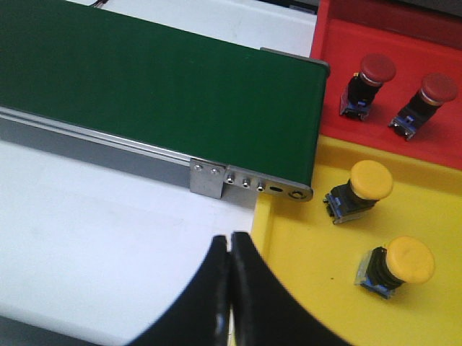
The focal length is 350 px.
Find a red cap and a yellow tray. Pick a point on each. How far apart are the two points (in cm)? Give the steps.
Red cap: pixel (377, 68), depth ~ 37.6 cm
Yellow tray: pixel (313, 254), depth ~ 35.1 cm
Difference across the image ~ 20.3 cm
Depth difference = 37.6 - 35.1 = 2.5 cm
Total distance = sqrt(difference across the image**2 + depth difference**2) = sqrt(20.3**2 + 2.5**2) = 20.5 cm
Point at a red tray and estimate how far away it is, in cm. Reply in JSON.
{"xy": [419, 39], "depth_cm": 51.9}
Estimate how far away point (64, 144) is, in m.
0.387
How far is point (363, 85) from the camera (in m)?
0.390
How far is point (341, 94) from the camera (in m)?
0.454
